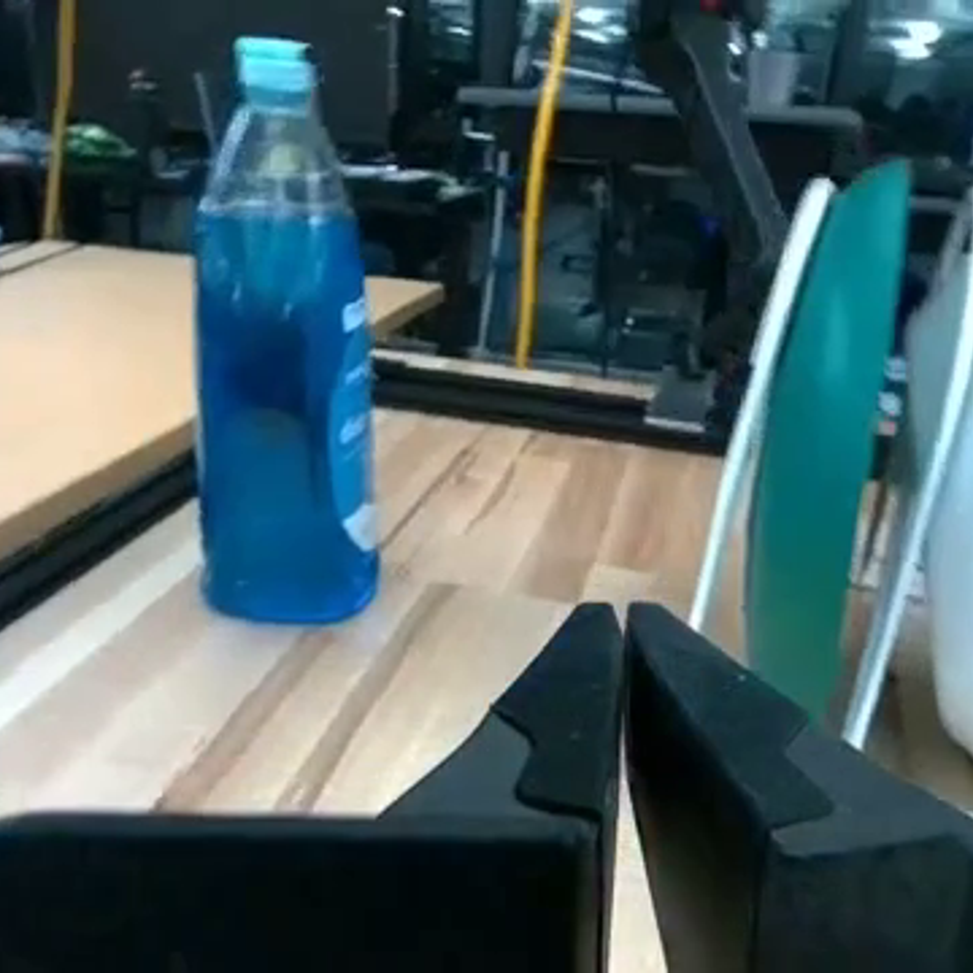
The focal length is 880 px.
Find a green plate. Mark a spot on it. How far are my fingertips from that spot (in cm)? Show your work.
Where the fingertips would meet: pixel (594, 648), depth ≈ 11.0 cm
Green plate: pixel (820, 417), depth ≈ 29.1 cm
Ahead = object depth - fingertip depth = 29.1 - 11.0 = 18.1 cm
Right of the fingertips ≈ 9.2 cm
Down from the fingertips ≈ -4.5 cm
Distance = √(ahead² + right² + down²) = √(18.1² + 9.2² + (-4.5)²) = 20.8 cm
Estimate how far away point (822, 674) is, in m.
0.32
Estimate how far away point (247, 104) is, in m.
0.40
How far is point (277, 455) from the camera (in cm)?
43.0
